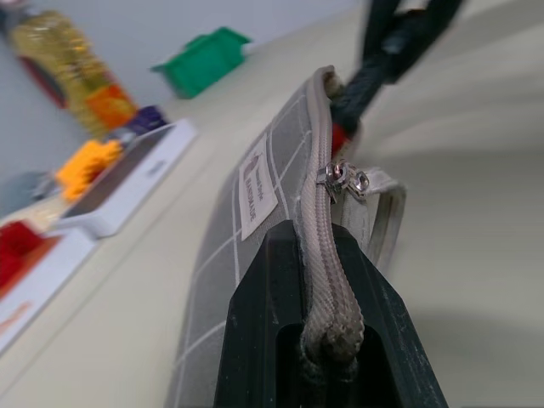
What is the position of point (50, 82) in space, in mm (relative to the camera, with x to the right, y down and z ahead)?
(-347, -192, 520)

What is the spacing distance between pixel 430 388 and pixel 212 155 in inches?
12.66

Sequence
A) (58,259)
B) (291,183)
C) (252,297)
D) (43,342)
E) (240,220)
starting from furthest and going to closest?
(58,259) > (43,342) > (240,220) > (291,183) > (252,297)

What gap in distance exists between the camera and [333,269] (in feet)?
0.217

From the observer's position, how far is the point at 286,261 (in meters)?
0.071

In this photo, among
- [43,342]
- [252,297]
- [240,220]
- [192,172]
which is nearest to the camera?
[252,297]

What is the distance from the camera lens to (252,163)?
170mm

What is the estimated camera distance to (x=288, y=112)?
16.5cm

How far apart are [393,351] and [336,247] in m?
0.024

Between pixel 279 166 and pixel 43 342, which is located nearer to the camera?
pixel 279 166

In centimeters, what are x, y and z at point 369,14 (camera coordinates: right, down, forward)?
(5.0, -9.6, 16.8)

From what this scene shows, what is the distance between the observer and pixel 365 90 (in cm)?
16.3

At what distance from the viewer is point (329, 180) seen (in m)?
0.089

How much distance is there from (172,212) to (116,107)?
34.6cm

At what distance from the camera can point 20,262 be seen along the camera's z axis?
0.968ft

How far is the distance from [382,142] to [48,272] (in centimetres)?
28.6

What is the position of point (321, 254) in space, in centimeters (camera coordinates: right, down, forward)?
(1.0, 1.0, 6.9)

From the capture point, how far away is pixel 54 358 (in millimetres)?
212

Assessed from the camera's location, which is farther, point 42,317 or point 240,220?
point 42,317

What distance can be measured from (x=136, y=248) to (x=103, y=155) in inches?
7.39

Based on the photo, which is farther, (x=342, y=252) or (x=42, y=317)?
(x=42, y=317)

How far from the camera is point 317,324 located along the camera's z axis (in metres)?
0.058

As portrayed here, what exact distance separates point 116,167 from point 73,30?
0.898ft
